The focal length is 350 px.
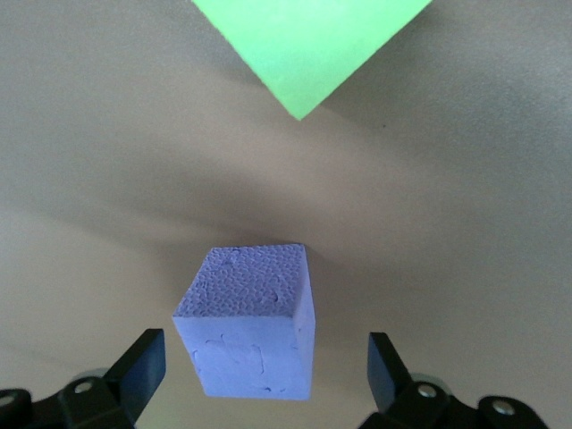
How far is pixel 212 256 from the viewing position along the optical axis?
0.685 ft

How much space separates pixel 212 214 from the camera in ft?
0.674

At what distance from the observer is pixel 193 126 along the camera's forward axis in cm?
18.1

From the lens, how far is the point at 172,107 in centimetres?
17.8

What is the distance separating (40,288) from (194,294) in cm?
14.9

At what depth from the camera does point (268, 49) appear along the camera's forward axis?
0.109 m

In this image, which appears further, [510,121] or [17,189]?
[17,189]

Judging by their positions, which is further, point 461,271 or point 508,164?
point 461,271

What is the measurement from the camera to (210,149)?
186mm

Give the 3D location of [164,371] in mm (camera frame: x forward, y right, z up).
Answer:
(153, -55, -68)

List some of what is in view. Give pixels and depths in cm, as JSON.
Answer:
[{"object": "purple block", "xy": [250, 331], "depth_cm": 16.3}]

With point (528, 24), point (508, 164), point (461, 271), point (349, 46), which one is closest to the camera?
point (349, 46)

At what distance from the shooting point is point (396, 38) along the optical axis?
0.153m

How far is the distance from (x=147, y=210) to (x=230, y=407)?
186 mm

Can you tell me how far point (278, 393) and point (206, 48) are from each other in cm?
17.7

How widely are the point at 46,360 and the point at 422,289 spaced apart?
0.304 metres

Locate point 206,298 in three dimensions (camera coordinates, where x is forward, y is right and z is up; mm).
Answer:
(175, -42, -40)

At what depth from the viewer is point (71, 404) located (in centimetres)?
9.6
